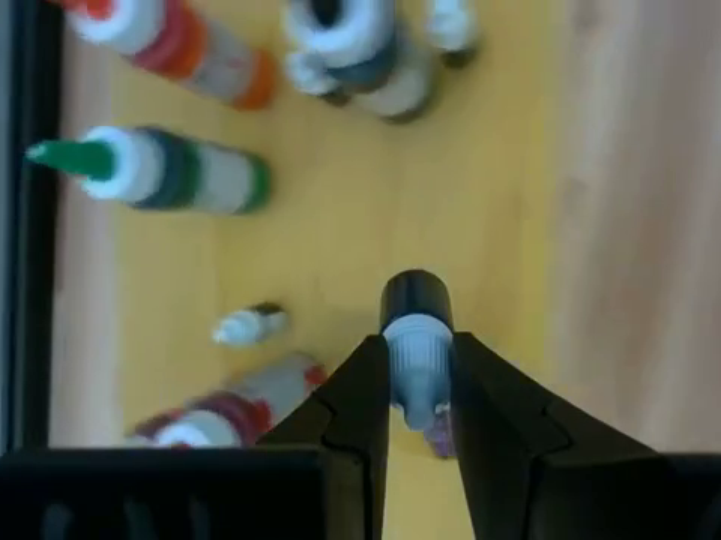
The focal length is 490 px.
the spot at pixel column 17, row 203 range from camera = 31 centimetres.
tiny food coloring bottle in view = Yes.
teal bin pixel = Not found.
